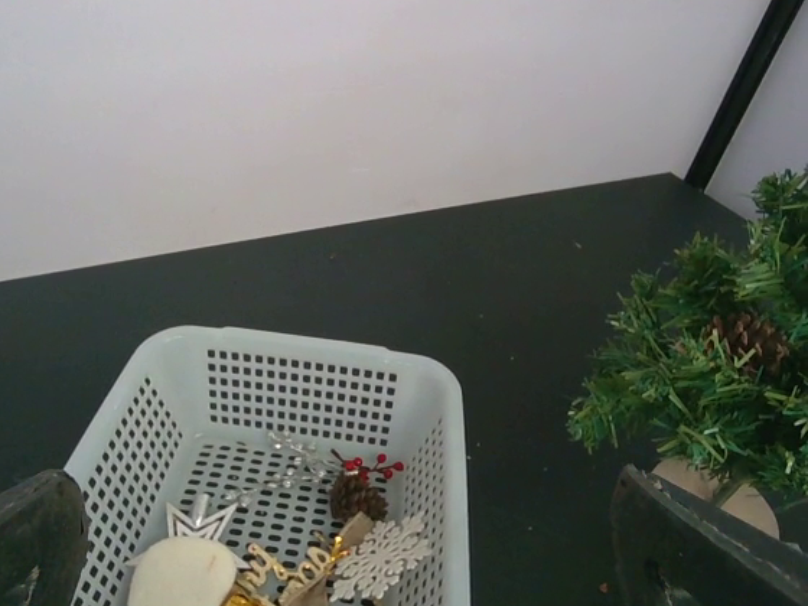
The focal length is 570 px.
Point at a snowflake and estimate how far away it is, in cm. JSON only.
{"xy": [380, 557], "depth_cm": 39.6}
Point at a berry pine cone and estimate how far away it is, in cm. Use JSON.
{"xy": [358, 495], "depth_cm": 44.1}
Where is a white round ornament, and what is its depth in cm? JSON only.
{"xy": [181, 593], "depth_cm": 38.1}
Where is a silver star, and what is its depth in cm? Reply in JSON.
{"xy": [201, 530], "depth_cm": 43.8}
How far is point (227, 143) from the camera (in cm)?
66.9
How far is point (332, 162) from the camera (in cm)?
73.6
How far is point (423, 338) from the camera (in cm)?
63.6
